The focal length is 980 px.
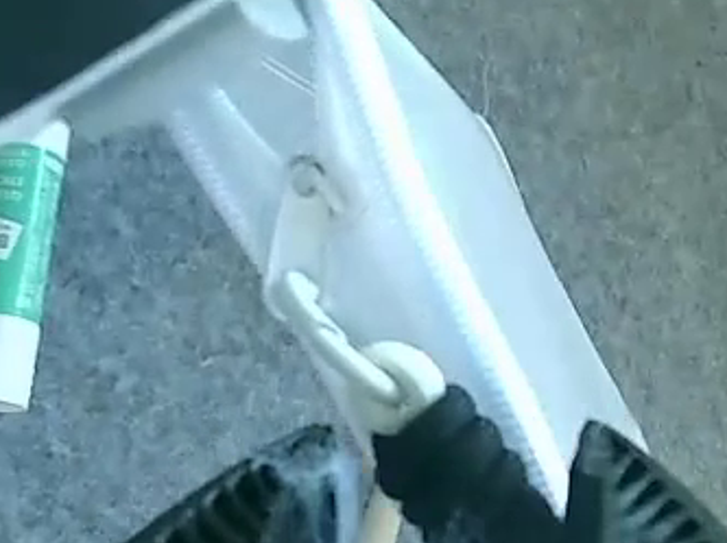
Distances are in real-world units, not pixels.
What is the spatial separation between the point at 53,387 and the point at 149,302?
3.5 cm

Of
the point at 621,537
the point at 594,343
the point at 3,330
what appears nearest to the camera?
the point at 621,537

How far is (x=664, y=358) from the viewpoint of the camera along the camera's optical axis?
36.6 cm

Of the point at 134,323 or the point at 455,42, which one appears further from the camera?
the point at 455,42

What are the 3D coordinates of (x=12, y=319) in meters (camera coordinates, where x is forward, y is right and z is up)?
(0.252, -0.088, -0.012)

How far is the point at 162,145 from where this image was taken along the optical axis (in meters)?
0.299

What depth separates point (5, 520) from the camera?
25.2 cm

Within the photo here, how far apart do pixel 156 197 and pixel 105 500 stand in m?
0.088

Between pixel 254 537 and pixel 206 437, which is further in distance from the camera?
pixel 206 437

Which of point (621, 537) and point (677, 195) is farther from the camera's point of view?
point (677, 195)

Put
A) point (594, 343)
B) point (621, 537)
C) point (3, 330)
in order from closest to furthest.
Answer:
point (621, 537)
point (3, 330)
point (594, 343)

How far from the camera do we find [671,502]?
0.109 meters

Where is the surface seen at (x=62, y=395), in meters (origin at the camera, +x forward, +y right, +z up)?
(0.267, -0.080, -0.033)

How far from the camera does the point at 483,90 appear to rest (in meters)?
0.359

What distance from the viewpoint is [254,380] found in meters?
0.292

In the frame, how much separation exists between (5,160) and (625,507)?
0.209 metres

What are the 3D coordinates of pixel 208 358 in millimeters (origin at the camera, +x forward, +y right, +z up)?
(287, -45, -25)

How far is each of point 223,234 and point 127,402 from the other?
0.058m

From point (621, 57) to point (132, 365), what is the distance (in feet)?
0.782

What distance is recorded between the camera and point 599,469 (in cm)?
11.7

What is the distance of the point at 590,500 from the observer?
0.115 metres

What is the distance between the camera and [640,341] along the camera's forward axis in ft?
1.189

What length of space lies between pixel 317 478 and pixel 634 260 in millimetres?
275
